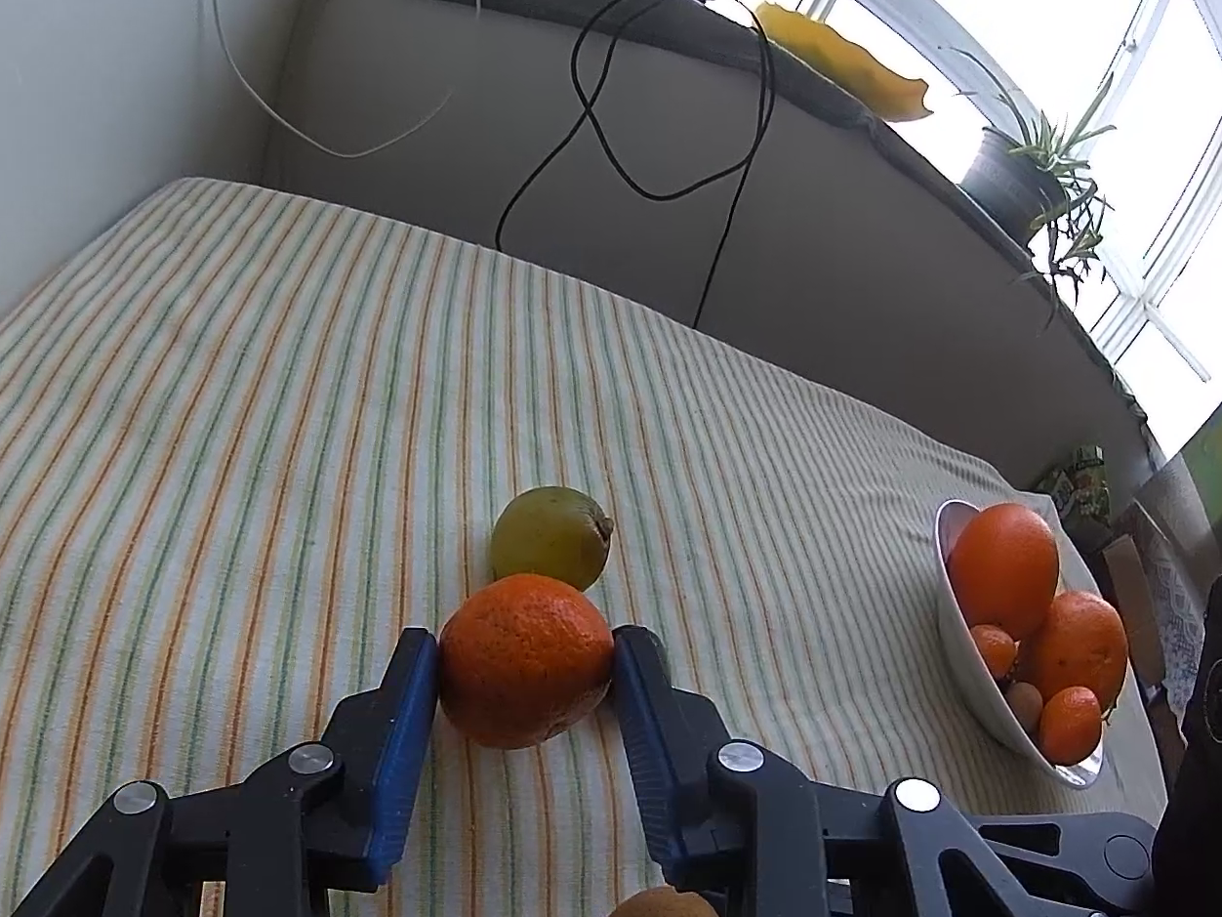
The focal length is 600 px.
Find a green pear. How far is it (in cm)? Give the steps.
Location: (550, 536)
Opposite edges: (492, 529), (612, 543)
Apparent size = √((612 - 492)² + (543 - 529)²) = 121 px
True size ≈ 3.4 cm
Distance from the camera = focal length × true size / apparent size = 600 × 3.4 / 121 = 16.9 cm
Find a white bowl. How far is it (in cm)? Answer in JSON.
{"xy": [983, 702], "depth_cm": 19.1}
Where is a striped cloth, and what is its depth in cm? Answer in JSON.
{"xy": [148, 478], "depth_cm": 14.5}
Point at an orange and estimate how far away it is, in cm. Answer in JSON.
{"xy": [526, 660], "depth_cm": 11.1}
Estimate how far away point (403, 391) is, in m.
0.206
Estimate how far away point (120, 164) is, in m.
0.207
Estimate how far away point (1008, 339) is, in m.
0.559
